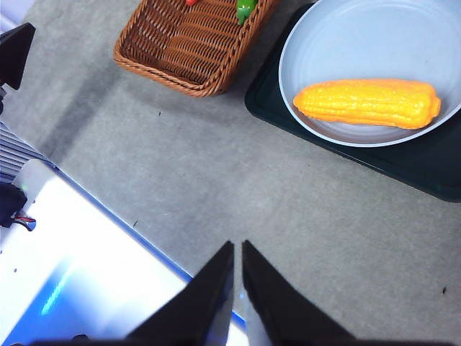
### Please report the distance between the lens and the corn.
29.8 centimetres

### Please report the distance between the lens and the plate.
34.9 centimetres

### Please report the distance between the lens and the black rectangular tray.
31.0 centimetres

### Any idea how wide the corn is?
4.2 centimetres

